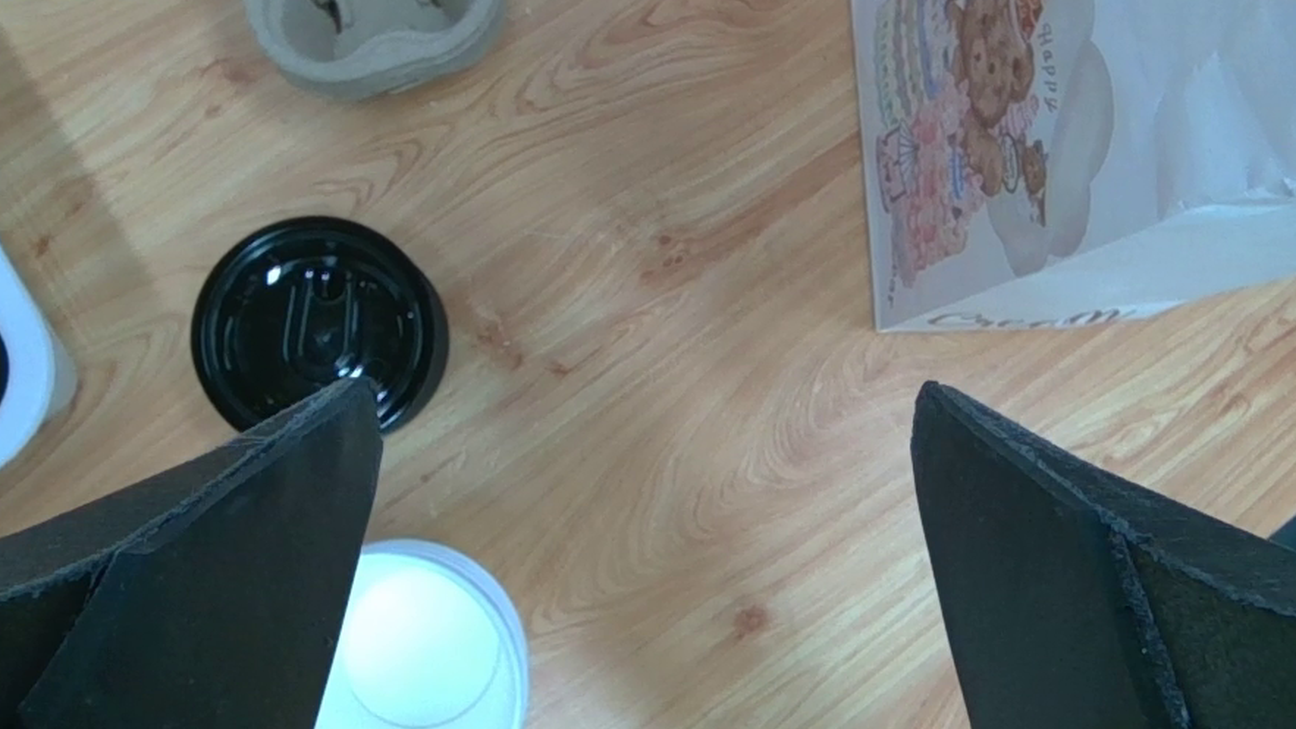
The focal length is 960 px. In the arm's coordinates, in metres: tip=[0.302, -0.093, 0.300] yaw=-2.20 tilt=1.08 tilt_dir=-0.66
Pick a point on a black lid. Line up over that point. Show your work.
Black lid: pixel (319, 310)
Spot straight below the gripper: (616, 465)
Error right in the image ≈ -0.115 m
Error up in the image ≈ 0.055 m
Image right, in the arm's axes = (cos(yaw), sin(yaw)) = (cos(-2.20), sin(-2.20)) = (-0.589, -0.808)
Image up, in the arm's axes = (-sin(yaw), cos(yaw)) = (0.808, -0.589)
Move = error right × image right + error up × image up = -0.115 × (-0.589, -0.808) + 0.055 × (0.808, -0.589) = (0.112, 0.061) m
Target = tip + move = (0.302, -0.093) + (0.112, 0.061) = (0.414, -0.032) m
Distance to move = √(0.112² + 0.061²) = 0.128 m
Already lined up (within 0.02 m)? 0.128 ≥ 0.02, so no
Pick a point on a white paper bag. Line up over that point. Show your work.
White paper bag: pixel (1114, 170)
Spot straight below the gripper: (616, 465)
Error right in the image ≈ 0.123 m
Error up in the image ≈ 0.069 m
Image right, in the arm's axes = (cos(yaw), sin(yaw)) = (cos(-2.20), sin(-2.20)) = (-0.589, -0.808)
Image up, in the arm's axes = (-sin(yaw), cos(yaw)) = (0.808, -0.589)
Move = error right × image right + error up × image up = 0.123 × (-0.589, -0.808) + 0.069 × (0.808, -0.589) = (-0.017, -0.140) m
Target = tip + move = (0.302, -0.093) + (-0.017, -0.140) = (0.285, -0.233) m
Distance to move = √((-0.017)² + (-0.140)²) = 0.141 m
Already lined up (within 0.02 m)? 0.141 ≥ 0.02, so no
